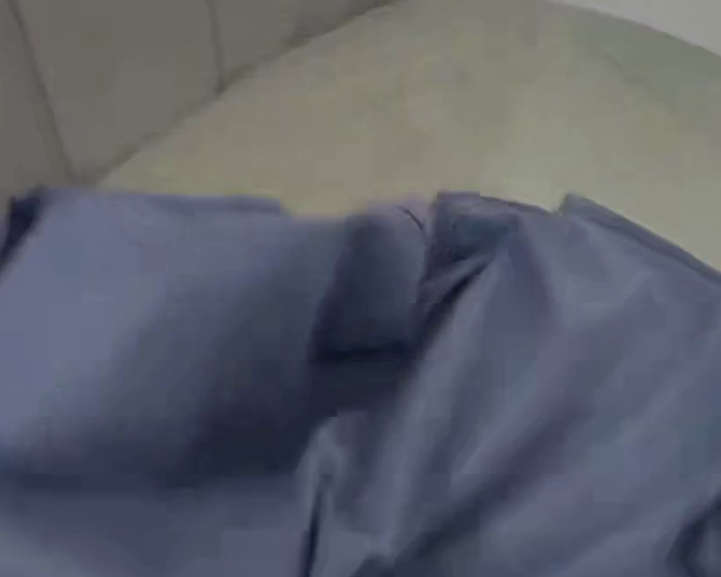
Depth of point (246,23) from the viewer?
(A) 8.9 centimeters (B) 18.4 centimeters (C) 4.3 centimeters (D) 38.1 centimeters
D
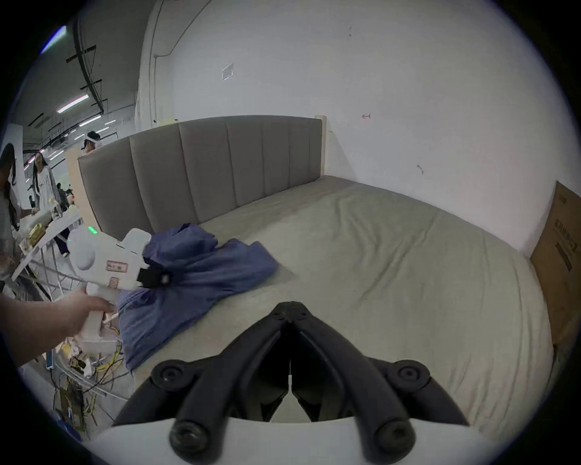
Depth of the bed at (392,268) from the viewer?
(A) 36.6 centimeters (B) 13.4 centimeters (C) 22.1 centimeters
A
